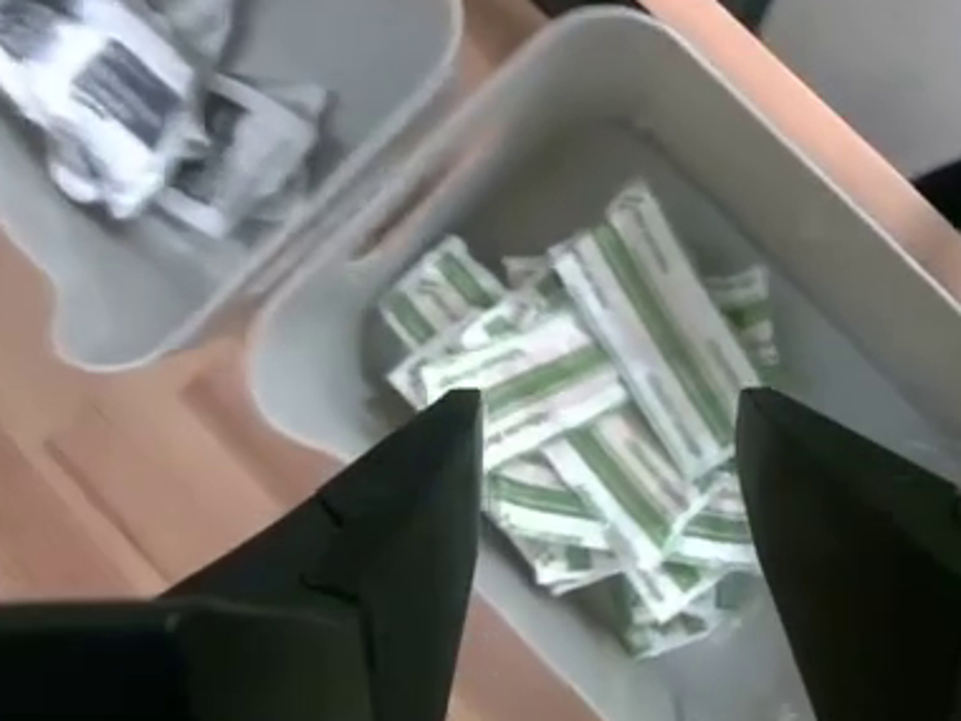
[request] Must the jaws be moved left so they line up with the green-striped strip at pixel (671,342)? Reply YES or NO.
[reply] NO.
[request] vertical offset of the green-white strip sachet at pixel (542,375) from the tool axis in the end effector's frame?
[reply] Down 0.052 m.
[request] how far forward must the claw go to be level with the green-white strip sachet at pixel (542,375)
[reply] 0.111 m.
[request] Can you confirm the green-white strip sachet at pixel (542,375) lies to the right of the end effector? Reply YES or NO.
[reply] NO.
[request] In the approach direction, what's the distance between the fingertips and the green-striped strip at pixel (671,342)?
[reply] 0.114 m.
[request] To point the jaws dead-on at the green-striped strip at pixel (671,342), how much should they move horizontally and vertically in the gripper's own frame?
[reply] Right 0.025 m and down 0.043 m.
